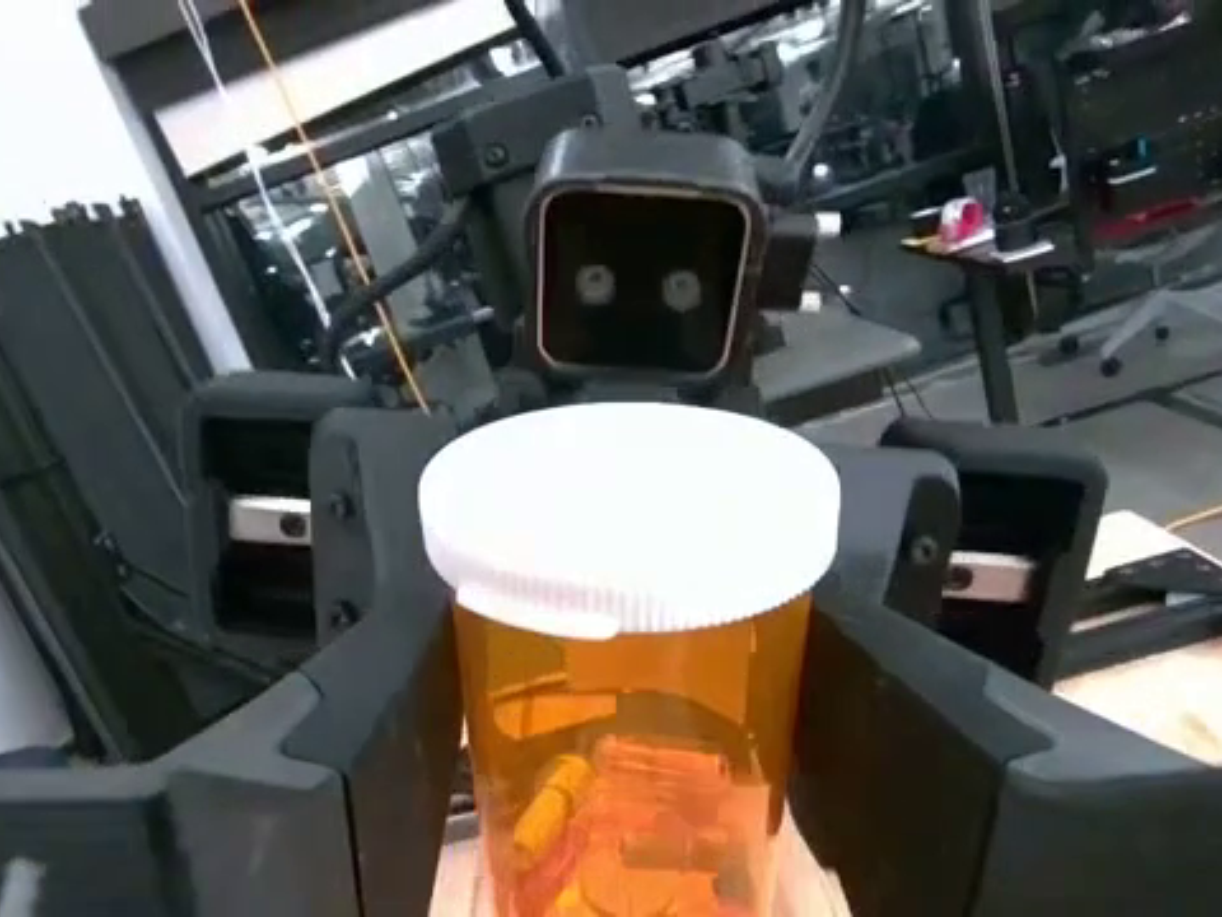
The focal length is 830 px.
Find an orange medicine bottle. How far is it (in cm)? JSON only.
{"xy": [632, 520], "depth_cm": 8.6}
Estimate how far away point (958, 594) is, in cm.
17.4
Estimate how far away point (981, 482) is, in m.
0.171
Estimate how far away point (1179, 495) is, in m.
2.223
